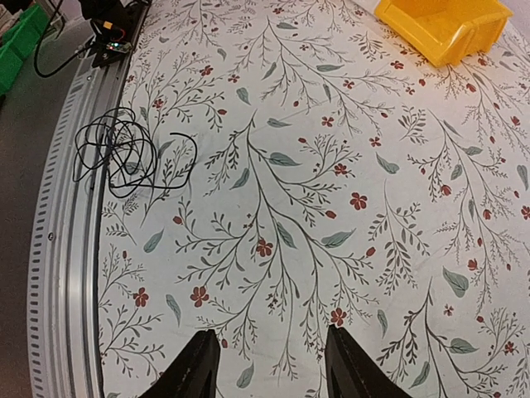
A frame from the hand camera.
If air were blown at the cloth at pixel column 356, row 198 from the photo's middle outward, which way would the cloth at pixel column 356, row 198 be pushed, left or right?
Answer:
right
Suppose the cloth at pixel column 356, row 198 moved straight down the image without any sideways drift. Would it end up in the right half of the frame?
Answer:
yes
